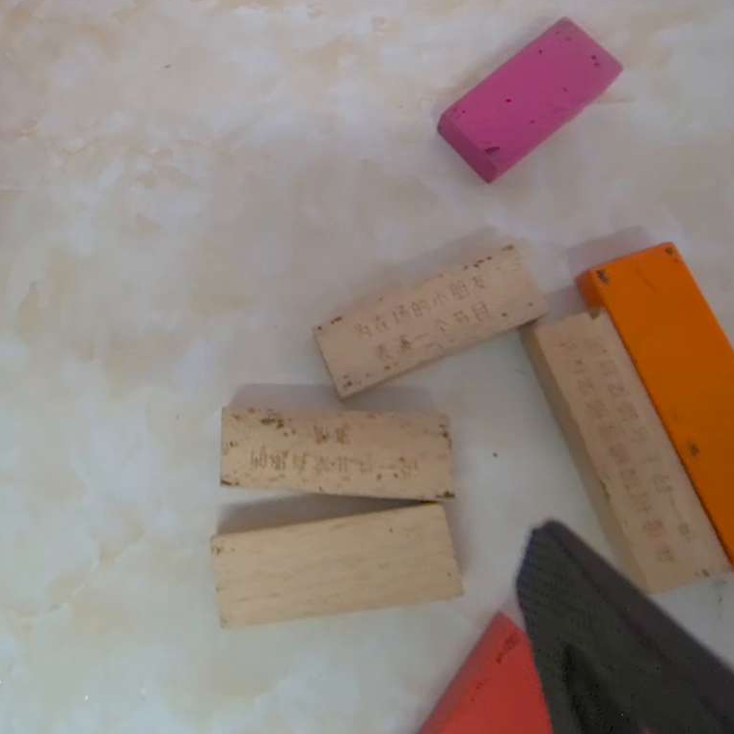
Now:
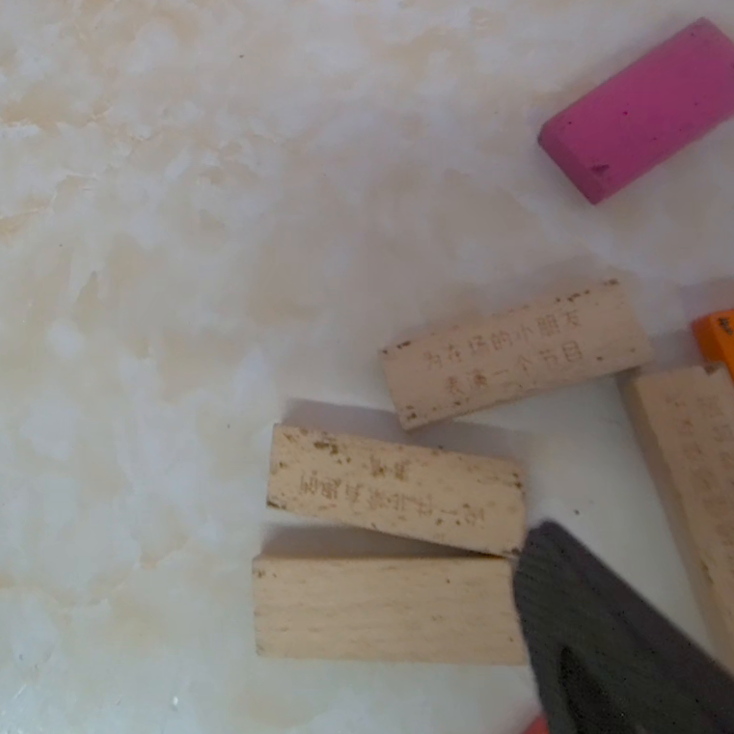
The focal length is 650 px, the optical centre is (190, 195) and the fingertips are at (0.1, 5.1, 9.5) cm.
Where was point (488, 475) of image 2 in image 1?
[419, 429]
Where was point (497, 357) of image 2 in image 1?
[418, 323]
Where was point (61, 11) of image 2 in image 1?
out of view
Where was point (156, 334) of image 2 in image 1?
[101, 336]
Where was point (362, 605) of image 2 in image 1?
[315, 564]
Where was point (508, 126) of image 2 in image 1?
[412, 118]
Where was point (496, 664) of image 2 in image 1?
[438, 599]
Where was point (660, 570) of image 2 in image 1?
[567, 493]
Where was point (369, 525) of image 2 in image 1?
[317, 489]
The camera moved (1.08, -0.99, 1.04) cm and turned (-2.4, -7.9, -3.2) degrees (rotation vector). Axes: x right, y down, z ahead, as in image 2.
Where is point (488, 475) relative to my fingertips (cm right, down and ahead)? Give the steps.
Match in image 1: (419, 429)
Lens distortion: small
With the camera's turn undone = (419, 429) rotated by (2.4, 7.9, 3.2) degrees = (507, 427)
Parallax in y = 427 - 475 = -48 px
Pixels from centre = 427 - 195 = 232 px
Depth = (focal length * move down - pixels from centre * move ahead) / parallax = (650 * (-0.99) - 232 * 1.04) / (-48) = (-643.5 - 241.28) / (-48) = -884.78 / (-48) = 18.4 cm
Right of the camera ≈ 8.4 cm
Down from the camera ≈ 7.4 cm
From the fingertips = (right, down, depth) - fingertips = (8.4, 7.4, 18.4) - (0.1, 5.1, 9.5) = (8.3, 2.3, 8.9) cm
Between the fingers? no
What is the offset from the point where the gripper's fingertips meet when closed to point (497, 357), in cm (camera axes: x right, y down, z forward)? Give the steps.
Match in image 1: (418, 323)
Lens distortion: small
With the camera's turn undone = (418, 323) rotated by (2.4, 7.9, 3.2) degrees = (515, 317)
Parallax in y = 317 - 357 = -40 px
Pixels from centre = 317 - 195 = 122 px
Depth = (focal length * move down - pixels from centre * move ahead) / parallax = (650 * (-0.99) - 122 * 1.04) / (-40) = (-643.5 - 126.88) / (-40) = -770.38 / (-40) = 19.3 cm
Right of the camera ≈ 9.1 cm
Down from the camera ≈ 4.5 cm
From the fingertips = (right, down, depth) - fingertips = (9.1, 4.5, 19.3) - (0.1, 5.1, 9.5) = (9.0, -0.6, 9.8) cm
Between the fingers? no
